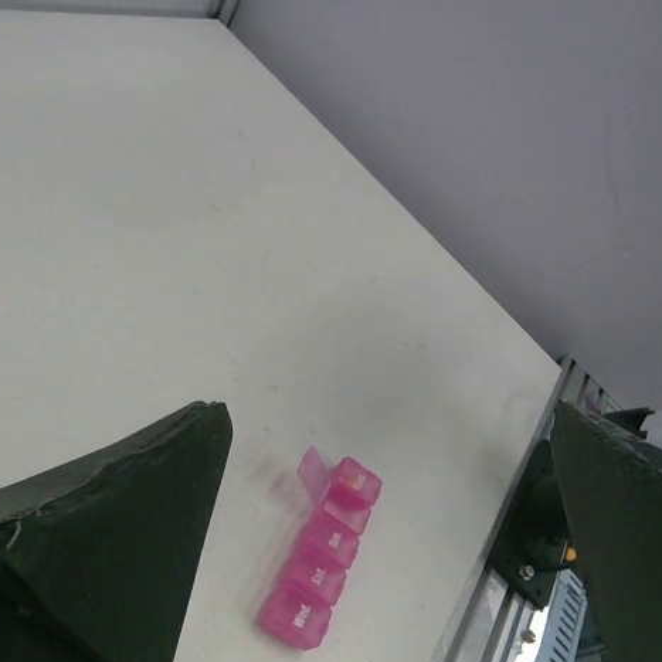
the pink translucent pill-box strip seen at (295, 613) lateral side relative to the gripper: Left
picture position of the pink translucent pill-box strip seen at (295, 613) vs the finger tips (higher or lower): Lower
